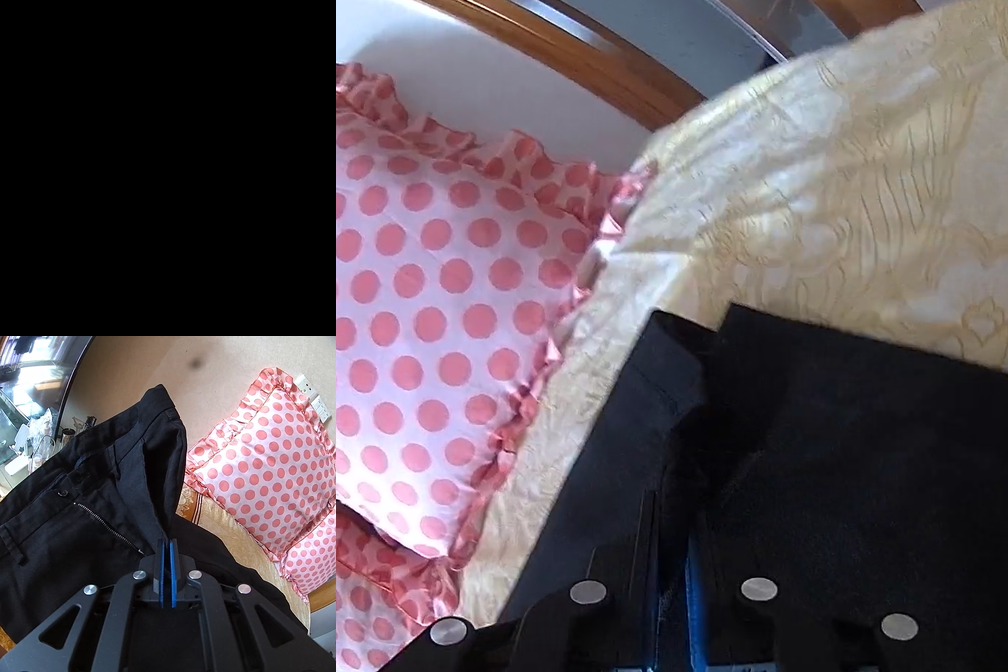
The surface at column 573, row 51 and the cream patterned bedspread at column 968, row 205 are 57.5 cm apart.
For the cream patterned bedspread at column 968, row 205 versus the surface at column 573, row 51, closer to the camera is the cream patterned bedspread at column 968, row 205.
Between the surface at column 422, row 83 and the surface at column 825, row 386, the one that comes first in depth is the surface at column 825, row 386.
